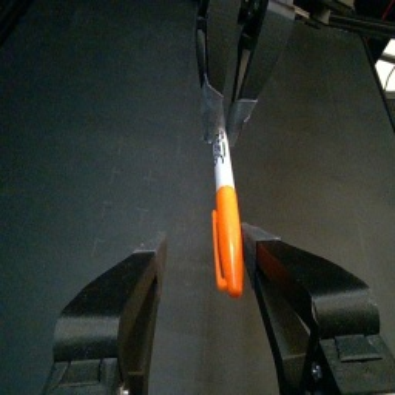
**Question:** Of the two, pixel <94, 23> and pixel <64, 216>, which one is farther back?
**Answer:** The farther one is pixel <94, 23>.

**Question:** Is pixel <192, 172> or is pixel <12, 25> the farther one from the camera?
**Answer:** Pixel <12, 25> is farther.

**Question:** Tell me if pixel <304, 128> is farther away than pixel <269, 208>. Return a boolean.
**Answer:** True

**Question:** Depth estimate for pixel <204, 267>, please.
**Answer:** 30.7cm, roughly.

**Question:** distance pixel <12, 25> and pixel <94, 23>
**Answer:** 15.2cm or so.

